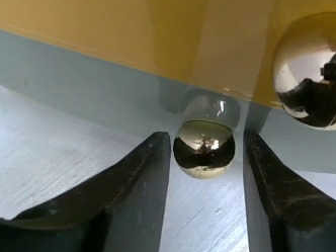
The bigger gold knob near [330, 69] is to the right of the end effector, true? Yes or no? -> Yes.
So how far away from us is the small gold knob near [204, 148] in this picture? Answer in cm. Roughly is fine. Number only. -> 14
